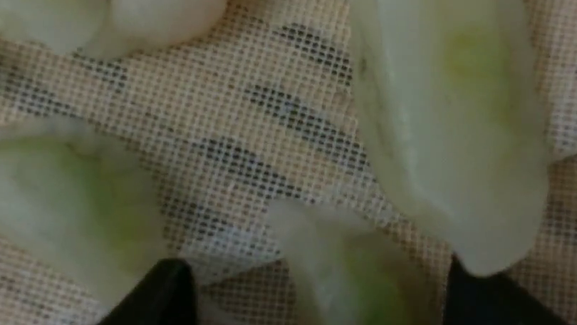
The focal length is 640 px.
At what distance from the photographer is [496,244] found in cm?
9.5

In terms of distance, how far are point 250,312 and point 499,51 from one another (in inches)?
2.31

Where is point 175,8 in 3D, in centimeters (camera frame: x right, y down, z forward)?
(-1.8, -2.5, 10.3)

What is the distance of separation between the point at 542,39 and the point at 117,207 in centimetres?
7.8

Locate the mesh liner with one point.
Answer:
(254, 107)

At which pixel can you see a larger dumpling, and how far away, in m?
(445, 79), 0.094 m

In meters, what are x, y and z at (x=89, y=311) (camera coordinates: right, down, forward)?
(-0.034, 0.026, 0.113)

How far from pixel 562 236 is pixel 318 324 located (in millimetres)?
45

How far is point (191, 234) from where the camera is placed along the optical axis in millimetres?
112

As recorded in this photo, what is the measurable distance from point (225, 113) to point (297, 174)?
0.65 inches

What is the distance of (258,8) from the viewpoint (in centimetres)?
11.2

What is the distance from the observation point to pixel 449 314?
0.102 meters

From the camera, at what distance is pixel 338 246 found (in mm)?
107

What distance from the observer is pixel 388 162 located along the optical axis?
0.099 meters

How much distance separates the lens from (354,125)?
0.368 ft

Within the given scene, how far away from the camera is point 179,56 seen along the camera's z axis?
0.113 meters
